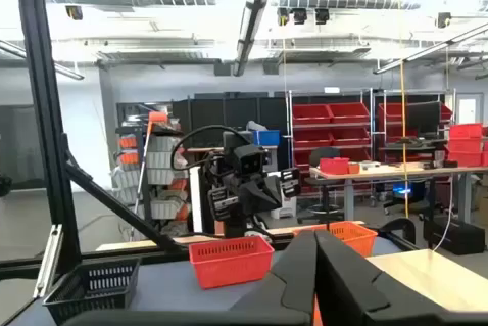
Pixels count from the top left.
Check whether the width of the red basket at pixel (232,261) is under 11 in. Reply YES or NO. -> YES
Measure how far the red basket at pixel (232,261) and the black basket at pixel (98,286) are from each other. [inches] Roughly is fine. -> 10 in
